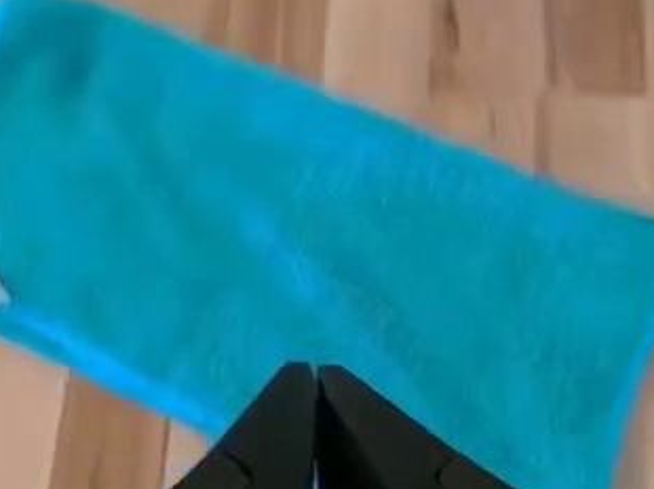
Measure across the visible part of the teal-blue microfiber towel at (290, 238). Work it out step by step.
Actual size ≈ 14.4 cm
Edges: (214, 435), (343, 105)
Apparent size = √((343 - 214)² + (435 - 105)²) = 354 px
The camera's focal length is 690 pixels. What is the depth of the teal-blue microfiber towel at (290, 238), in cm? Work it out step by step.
Depth = focal length × actual size / apparent size = 690 × 14.4 / 354 = 28.1 cm
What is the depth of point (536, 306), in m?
0.257
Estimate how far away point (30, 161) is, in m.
0.292
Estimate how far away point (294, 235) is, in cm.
27.2
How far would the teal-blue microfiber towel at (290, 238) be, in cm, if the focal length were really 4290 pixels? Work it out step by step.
Depth = focal length × actual size / apparent size = 4290 × 14.4 / 354 = 174.5 cm
